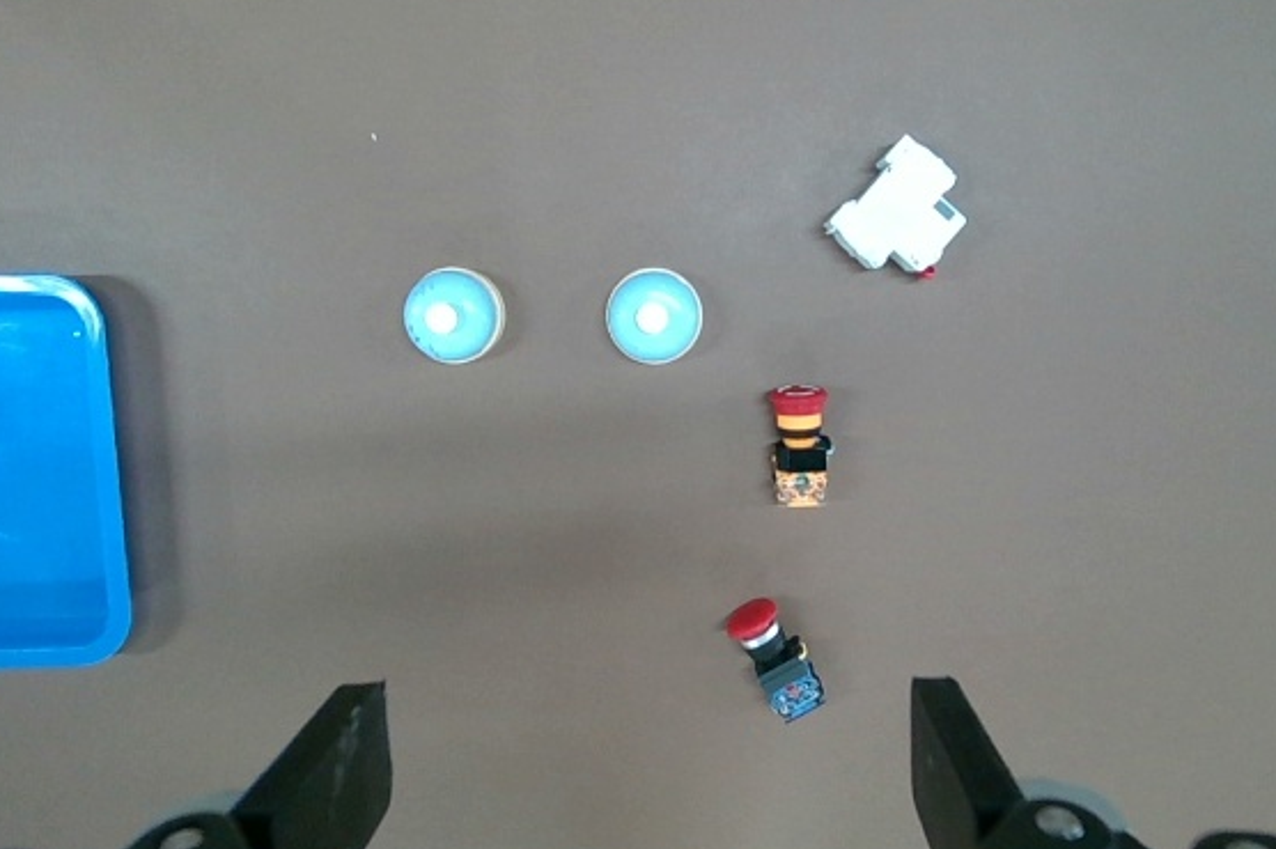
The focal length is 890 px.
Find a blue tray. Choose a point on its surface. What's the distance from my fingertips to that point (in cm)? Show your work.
Where the fingertips would meet: at (649, 696), depth ~ 16.4 cm
Blue tray: at (47, 531), depth ~ 61.2 cm
Ahead = object depth - fingertip depth = 61.2 - 16.4 = 44.8 cm
Right of the fingertips ~ -44.9 cm
Down from the fingertips ~ 5.0 cm
Distance = sqrt(ahead**2 + right**2 + down**2) = sqrt(44.8**2 + (-44.9)**2 + 5.0**2) = 63.6 cm
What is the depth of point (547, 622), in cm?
62.0
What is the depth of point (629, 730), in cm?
62.8
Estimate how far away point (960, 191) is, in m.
0.588
